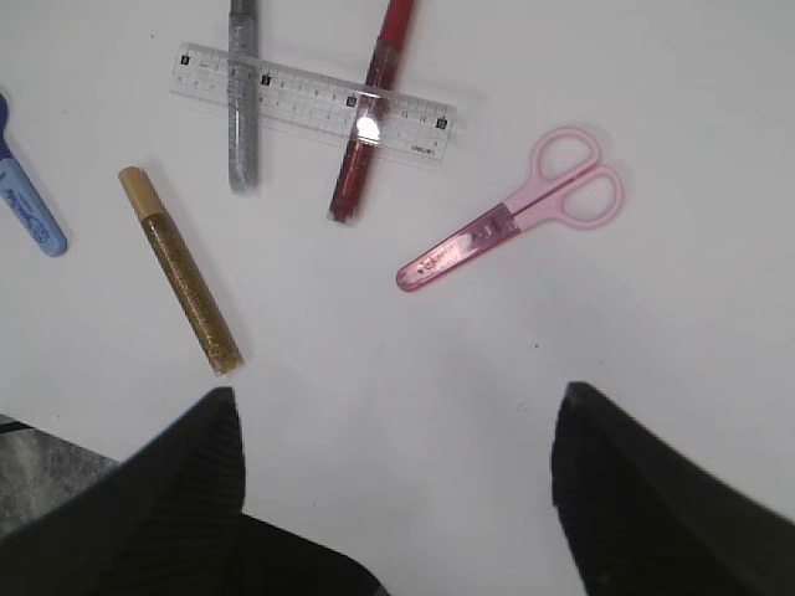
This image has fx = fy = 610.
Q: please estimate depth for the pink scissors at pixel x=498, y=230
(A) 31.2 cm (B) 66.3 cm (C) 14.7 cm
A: A
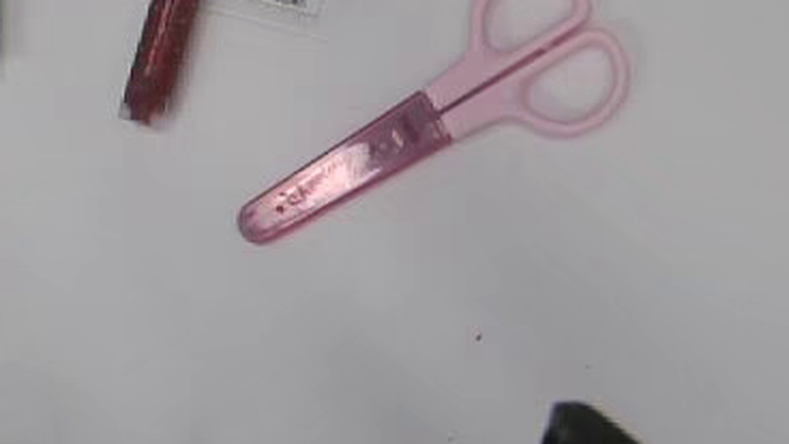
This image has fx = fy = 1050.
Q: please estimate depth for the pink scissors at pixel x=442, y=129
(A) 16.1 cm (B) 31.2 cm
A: B
